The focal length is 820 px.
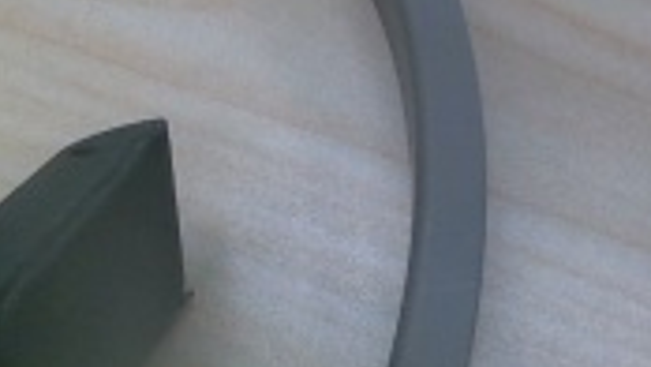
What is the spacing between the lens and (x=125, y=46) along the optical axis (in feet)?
0.403

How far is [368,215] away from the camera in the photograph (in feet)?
0.352

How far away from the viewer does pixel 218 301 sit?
0.105 meters

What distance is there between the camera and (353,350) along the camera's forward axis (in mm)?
101

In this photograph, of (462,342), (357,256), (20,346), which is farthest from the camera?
(357,256)

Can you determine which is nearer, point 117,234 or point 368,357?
point 117,234

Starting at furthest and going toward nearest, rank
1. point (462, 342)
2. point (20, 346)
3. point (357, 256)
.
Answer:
point (357, 256) → point (462, 342) → point (20, 346)

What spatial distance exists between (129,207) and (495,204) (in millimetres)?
48

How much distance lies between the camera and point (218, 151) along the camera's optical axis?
0.114m

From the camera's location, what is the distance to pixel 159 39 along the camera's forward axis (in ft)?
0.403

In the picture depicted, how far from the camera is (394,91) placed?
0.114m

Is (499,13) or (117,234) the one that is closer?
(117,234)

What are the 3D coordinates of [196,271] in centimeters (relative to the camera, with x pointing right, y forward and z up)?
(-1.6, 10.7, -1.1)

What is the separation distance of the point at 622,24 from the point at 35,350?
8.9 centimetres

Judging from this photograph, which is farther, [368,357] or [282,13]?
[282,13]

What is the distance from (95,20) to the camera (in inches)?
4.95

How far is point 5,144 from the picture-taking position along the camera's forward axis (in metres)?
0.118

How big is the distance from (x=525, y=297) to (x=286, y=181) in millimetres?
35

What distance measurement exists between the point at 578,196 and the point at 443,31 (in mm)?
28

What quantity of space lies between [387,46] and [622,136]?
3.6 cm

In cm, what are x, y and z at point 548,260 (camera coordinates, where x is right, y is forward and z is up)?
(2.8, 10.2, -1.0)

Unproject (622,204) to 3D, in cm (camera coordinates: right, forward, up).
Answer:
(3.9, 10.3, -0.3)
